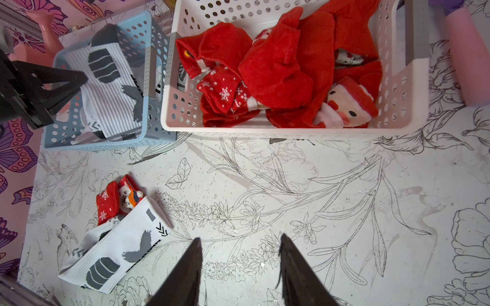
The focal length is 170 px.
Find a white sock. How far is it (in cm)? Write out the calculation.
Pixel: (99, 270)
Edge pixels: (80, 285), (164, 213)
Apparent span = sqrt((164 - 80)^2 + (285 - 213)^2) = 111 px
Actual span ≈ 20.4 cm
Depth = focal length * actual span / apparent span = 170 * 20.4 / 111 = 31.2 cm
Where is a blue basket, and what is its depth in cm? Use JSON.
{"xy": [154, 43], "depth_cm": 28.3}
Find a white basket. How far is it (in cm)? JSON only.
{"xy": [402, 101], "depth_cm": 16.4}
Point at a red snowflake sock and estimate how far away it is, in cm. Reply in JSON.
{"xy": [108, 199], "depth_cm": 36.0}
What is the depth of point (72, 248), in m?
0.42
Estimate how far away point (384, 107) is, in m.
0.20
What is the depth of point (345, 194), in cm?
23.1
